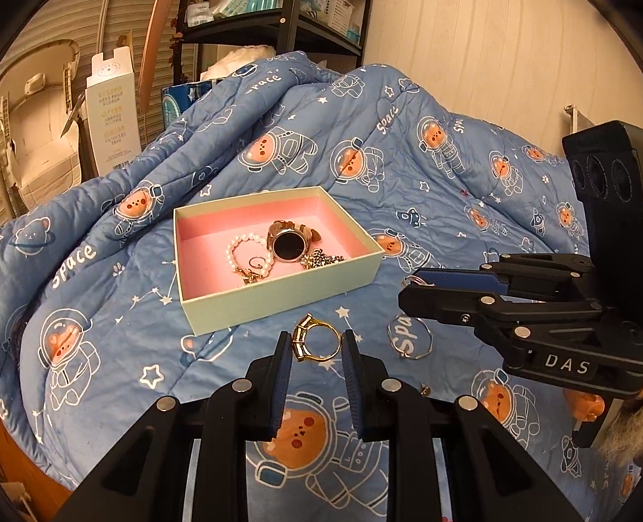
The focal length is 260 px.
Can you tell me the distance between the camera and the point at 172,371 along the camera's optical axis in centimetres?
16.8

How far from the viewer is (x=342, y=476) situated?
128 mm

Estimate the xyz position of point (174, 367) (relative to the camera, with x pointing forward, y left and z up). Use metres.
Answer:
(0.172, 0.122, -0.087)

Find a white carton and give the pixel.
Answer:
[111, 113]

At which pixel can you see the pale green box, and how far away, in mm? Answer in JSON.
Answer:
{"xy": [277, 295], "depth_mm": 218}

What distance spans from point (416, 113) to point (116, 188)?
517 mm

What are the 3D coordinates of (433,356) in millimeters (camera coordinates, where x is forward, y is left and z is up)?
(220, -110, -92)

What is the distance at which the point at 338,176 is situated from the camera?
0.40 meters

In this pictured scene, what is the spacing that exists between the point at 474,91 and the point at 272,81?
1.16 meters

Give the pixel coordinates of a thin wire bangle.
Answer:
(409, 341)

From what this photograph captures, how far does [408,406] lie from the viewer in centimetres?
6.5

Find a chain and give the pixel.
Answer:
(321, 260)

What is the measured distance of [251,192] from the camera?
361 mm

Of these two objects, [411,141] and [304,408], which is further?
[411,141]

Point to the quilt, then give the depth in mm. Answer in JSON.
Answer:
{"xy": [402, 179], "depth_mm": 435}

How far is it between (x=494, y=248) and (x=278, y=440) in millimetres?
411

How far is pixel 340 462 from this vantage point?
0.14 m

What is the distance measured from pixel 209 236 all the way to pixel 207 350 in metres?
0.16

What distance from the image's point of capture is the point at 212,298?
0.18 metres

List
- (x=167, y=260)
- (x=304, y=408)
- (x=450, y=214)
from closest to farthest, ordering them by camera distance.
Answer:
(x=304, y=408) < (x=167, y=260) < (x=450, y=214)

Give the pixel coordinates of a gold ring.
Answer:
(307, 339)

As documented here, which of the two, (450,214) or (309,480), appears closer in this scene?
(309,480)

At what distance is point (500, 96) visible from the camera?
0.85m
